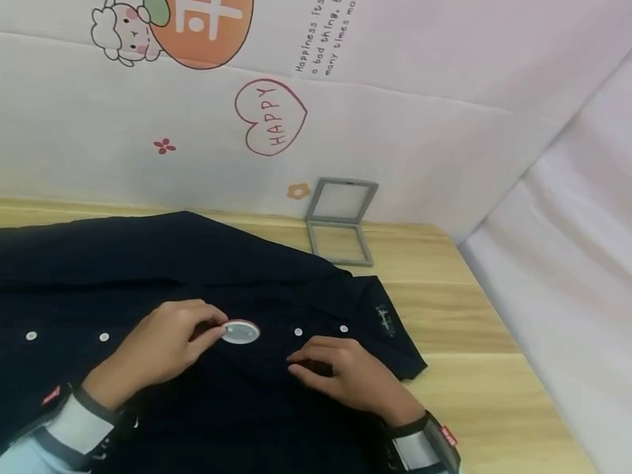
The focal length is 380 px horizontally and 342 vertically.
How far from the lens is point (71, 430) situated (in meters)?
0.28

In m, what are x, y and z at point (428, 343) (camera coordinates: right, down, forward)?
(0.172, 0.187, 0.652)

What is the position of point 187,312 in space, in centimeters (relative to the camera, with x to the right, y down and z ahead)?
(-12.8, 8.3, 36.0)

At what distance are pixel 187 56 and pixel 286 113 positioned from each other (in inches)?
6.61

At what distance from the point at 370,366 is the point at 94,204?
20.68 inches

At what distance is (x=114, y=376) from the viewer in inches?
12.12

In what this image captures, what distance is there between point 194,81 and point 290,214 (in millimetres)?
330

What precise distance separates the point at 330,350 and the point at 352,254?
311mm

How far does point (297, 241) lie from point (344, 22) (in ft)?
1.27

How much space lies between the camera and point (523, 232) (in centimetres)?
73.8

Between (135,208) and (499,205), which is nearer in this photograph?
(135,208)

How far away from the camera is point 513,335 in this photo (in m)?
0.72

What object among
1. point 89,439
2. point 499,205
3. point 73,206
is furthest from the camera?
point 499,205

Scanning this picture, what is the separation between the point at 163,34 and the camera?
0.43 metres

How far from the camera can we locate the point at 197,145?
573 mm

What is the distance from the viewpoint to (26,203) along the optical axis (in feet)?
1.90

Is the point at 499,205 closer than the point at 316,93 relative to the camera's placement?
No

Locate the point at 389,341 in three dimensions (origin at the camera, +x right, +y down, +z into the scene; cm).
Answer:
(10.5, 17.2, 59.7)

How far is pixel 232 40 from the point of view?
1.505 ft

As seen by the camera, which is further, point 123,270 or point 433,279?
point 433,279

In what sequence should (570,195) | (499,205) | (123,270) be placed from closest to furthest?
(123,270), (570,195), (499,205)

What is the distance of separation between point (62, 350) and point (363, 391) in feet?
1.21

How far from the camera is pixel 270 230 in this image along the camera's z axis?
0.70 metres
